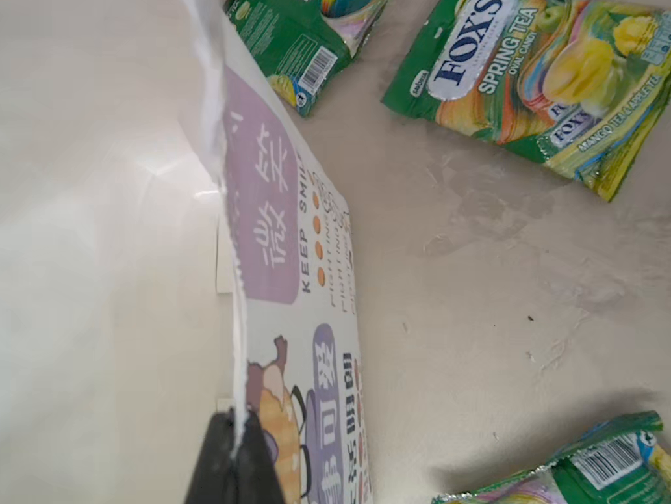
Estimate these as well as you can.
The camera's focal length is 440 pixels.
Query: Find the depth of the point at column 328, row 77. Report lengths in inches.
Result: About 14.9in from the camera.
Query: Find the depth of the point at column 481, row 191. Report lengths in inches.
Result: About 14.2in from the camera.
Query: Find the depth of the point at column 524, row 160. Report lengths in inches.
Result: About 14.2in from the camera.
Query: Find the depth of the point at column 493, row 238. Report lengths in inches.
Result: About 13.9in from the camera.
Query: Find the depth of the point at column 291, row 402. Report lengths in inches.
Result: About 4.6in from the camera.
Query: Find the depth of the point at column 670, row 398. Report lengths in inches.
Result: About 12.8in from the camera.
